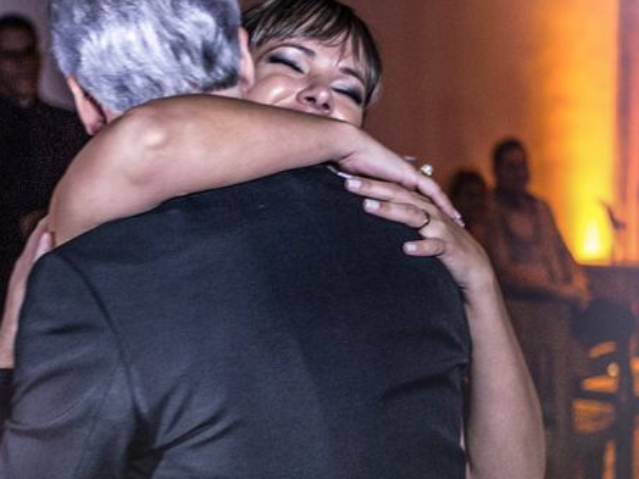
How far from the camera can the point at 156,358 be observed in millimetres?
888

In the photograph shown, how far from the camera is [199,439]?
0.91 meters

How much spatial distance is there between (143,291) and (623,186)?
7.52 m

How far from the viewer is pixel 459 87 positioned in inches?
256

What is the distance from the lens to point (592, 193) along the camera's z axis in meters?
7.82

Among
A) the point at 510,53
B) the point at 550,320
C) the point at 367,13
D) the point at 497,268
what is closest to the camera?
the point at 550,320

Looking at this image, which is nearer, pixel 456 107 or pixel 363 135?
pixel 363 135

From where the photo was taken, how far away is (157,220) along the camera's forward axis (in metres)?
0.93

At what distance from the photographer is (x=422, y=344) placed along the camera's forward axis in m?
1.05

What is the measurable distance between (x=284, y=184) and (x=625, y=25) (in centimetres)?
740

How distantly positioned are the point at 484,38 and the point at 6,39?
3758 millimetres

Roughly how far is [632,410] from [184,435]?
10.4 ft

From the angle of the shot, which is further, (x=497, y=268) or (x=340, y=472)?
(x=497, y=268)

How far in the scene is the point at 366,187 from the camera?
3.47 feet

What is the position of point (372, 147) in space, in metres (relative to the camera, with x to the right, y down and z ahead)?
(0.05, -0.09, 1.15)

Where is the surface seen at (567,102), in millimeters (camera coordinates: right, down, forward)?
(1645, -907, 7567)

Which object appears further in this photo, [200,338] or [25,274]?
[25,274]

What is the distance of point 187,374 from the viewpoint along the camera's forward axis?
0.89 m

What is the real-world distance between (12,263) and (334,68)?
1.69m

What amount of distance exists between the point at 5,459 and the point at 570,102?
704 centimetres

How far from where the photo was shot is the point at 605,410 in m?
6.04

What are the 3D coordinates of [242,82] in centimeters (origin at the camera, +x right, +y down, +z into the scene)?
(-7, -15, 111)

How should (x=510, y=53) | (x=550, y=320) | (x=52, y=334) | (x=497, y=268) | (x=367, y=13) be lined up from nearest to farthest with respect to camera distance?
(x=52, y=334)
(x=550, y=320)
(x=497, y=268)
(x=367, y=13)
(x=510, y=53)
